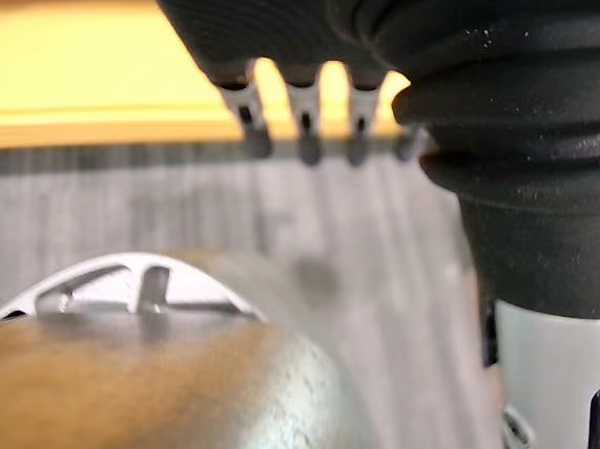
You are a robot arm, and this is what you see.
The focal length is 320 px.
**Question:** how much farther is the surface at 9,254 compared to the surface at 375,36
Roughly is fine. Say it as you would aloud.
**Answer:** forty centimetres

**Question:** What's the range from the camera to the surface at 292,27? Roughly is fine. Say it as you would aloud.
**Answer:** nine centimetres

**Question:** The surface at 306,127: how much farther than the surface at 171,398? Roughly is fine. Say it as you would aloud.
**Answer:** eight centimetres

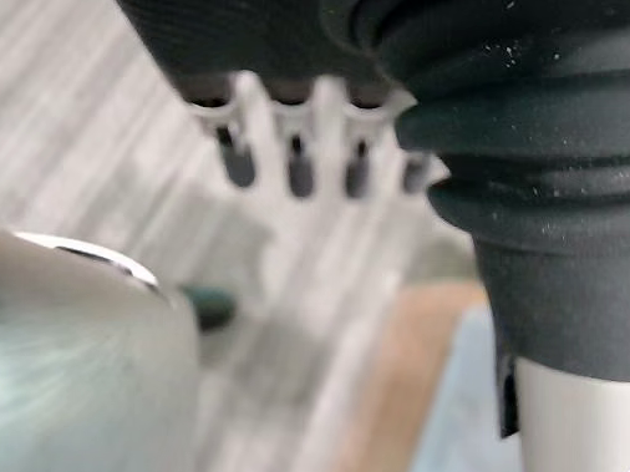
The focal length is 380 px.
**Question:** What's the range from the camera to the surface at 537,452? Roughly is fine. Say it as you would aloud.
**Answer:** nine centimetres

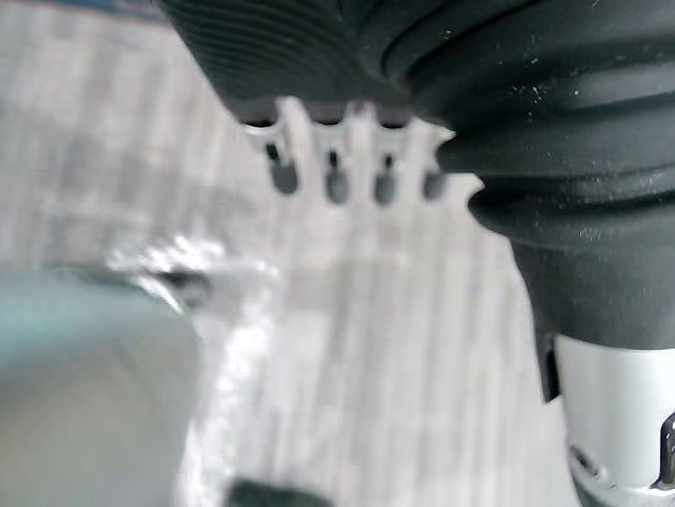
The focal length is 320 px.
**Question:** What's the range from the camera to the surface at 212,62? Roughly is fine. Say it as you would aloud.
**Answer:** eight centimetres

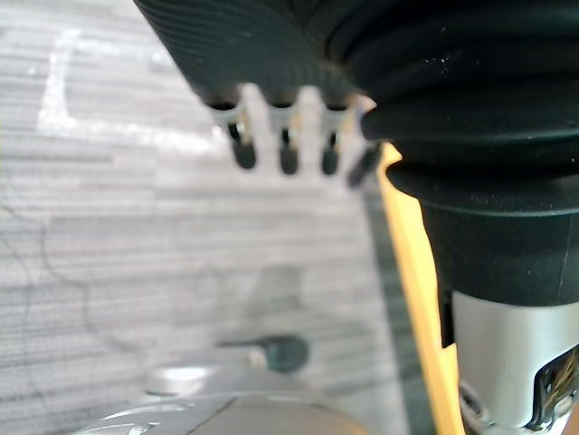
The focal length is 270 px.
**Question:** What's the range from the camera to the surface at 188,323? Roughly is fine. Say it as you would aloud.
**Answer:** fifty-one centimetres

